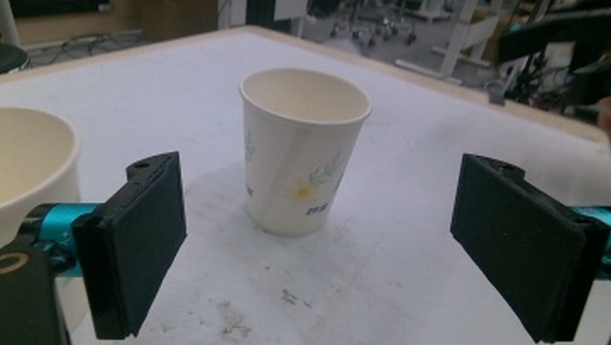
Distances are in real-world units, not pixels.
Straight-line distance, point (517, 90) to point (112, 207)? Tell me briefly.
Straight line: 1854 mm.
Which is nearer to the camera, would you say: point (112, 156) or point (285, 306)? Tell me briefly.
Going with point (285, 306).
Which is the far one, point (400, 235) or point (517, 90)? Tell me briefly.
Probably point (517, 90).
